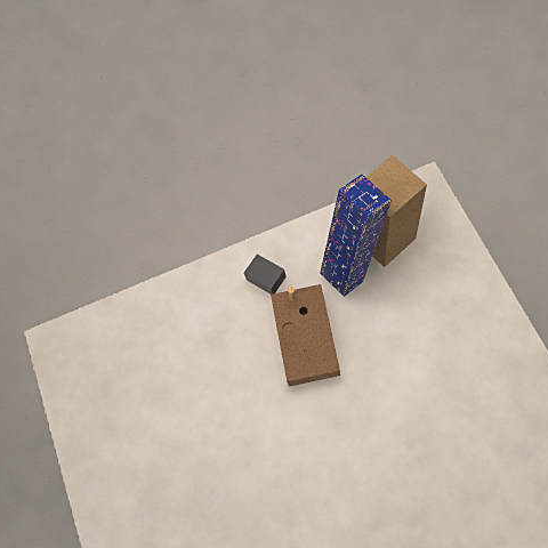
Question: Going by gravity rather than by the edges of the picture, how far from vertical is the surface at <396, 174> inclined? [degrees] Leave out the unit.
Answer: 90

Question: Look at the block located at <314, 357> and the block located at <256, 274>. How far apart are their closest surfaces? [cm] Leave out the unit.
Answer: 1.0

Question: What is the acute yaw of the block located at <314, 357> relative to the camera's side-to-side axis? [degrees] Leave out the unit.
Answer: 80

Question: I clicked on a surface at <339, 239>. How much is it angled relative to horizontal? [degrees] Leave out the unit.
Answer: 77

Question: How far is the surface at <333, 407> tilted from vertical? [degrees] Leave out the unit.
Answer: 90

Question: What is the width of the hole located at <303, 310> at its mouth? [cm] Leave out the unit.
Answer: 1.4

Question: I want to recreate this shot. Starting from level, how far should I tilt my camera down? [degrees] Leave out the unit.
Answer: 67

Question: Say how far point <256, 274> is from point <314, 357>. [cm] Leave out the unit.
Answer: 17.7

